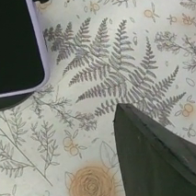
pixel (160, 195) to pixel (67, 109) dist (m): 0.300
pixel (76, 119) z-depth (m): 0.395
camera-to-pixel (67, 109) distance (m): 0.396
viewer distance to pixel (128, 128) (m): 0.133
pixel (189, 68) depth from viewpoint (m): 0.423
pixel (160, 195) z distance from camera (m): 0.099
